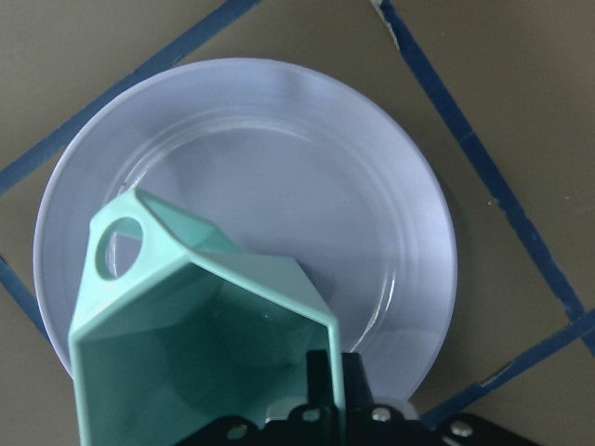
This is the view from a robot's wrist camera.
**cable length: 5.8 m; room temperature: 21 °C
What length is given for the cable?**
5.8 m

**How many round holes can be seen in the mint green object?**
One round hole

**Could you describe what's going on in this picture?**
A camera looks down at a pale round plate resting on a brownish surface crossed by dark blue lines. A hollow mint green object with a round hole is in front of the plate, and black parts with screws show at the bottom edge.

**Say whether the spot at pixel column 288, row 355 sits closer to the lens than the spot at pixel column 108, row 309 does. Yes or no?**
No

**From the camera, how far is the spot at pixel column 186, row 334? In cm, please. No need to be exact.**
22 centimeters

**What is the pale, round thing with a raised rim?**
It is a plate.

